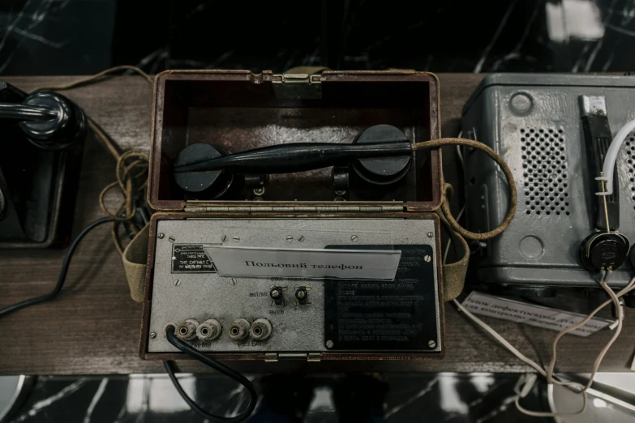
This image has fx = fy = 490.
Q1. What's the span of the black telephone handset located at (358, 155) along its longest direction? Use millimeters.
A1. It's about 225 millimeters long.

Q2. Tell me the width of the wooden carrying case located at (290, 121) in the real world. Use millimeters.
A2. That'd be about 288 millimeters.

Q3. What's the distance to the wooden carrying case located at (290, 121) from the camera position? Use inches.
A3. Roughly 20.6 inches.

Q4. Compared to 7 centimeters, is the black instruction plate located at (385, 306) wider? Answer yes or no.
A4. Yes.

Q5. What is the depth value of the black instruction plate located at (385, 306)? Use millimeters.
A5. Roughly 430 millimeters.

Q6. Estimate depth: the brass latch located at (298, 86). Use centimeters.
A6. Estimated at 48.2 centimeters.

